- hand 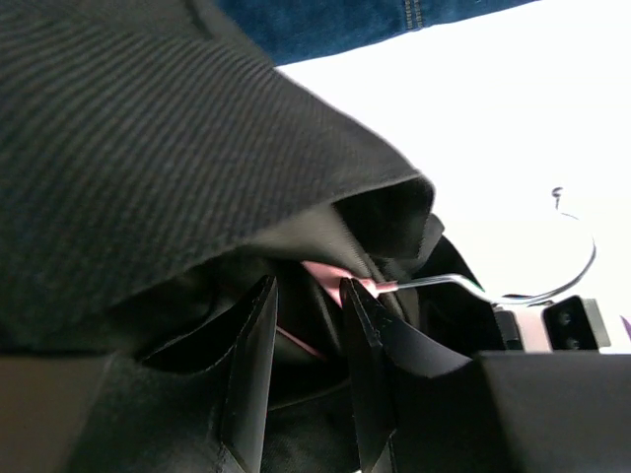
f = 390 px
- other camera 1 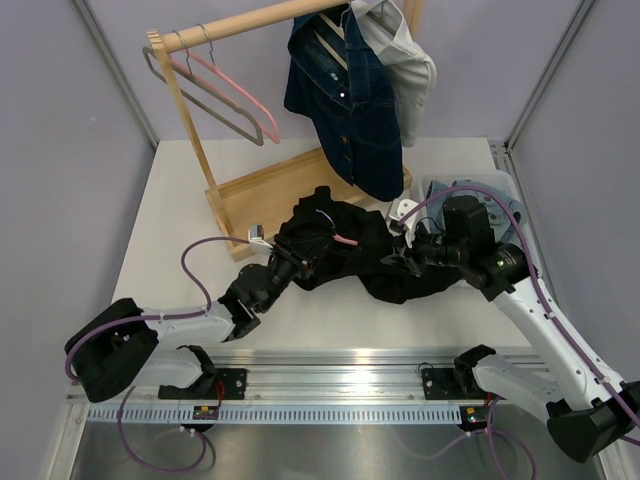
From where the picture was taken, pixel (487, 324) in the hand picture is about 26.5 cm away.
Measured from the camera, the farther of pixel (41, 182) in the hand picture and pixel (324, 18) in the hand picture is pixel (324, 18) in the hand picture.
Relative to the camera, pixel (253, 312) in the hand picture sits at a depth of 10.8 cm.
